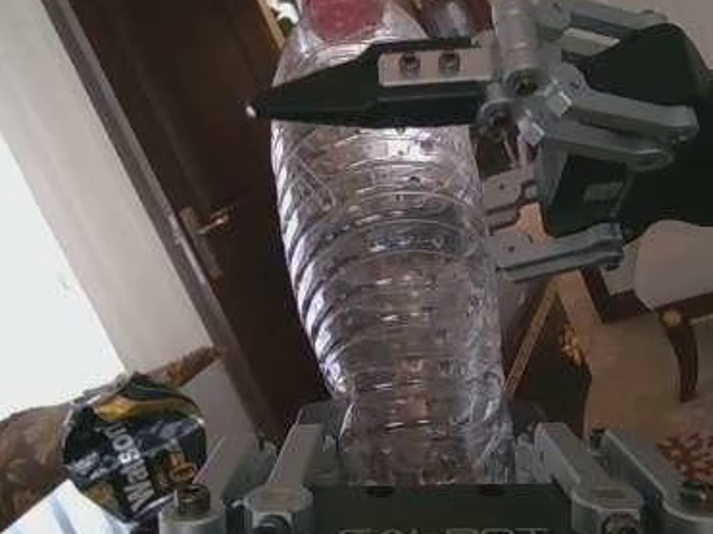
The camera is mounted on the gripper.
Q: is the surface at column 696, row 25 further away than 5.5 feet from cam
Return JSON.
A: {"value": true}
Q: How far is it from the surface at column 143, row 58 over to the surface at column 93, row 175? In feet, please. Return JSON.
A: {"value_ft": 1.3}
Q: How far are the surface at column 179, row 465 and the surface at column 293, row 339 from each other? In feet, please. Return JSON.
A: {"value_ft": 6.5}
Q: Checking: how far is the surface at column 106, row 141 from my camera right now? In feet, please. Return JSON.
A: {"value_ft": 7.5}
